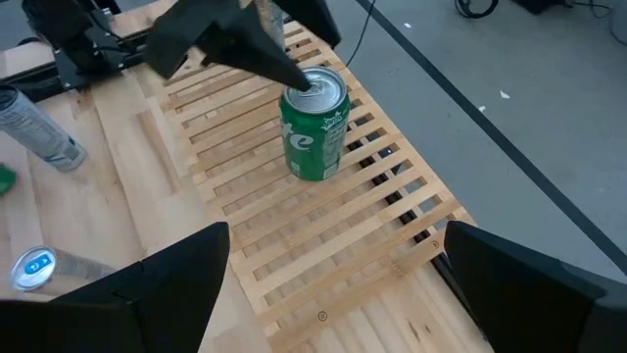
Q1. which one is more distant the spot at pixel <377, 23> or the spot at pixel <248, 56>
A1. the spot at pixel <377, 23>

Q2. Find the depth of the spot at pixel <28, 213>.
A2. 21.1 inches

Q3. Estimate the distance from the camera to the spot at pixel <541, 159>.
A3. 60.2 inches

